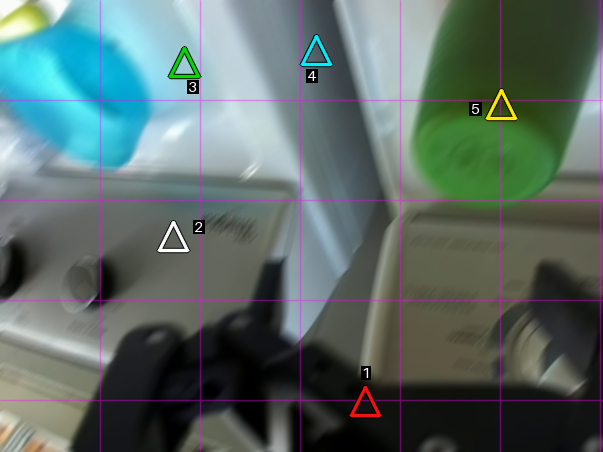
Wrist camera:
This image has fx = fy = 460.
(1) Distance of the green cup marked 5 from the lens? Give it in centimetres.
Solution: ~16.3 cm
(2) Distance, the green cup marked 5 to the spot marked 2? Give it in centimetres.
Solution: ~34.5 cm
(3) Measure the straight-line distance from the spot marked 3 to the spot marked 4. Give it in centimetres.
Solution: ~10.7 cm
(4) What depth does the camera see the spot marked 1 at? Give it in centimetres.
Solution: ~8.0 cm
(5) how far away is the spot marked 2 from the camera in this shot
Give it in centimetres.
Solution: ~44.3 cm
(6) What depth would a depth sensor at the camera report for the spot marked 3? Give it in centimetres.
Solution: ~34.7 cm
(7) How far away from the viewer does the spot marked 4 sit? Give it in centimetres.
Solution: ~38.2 cm
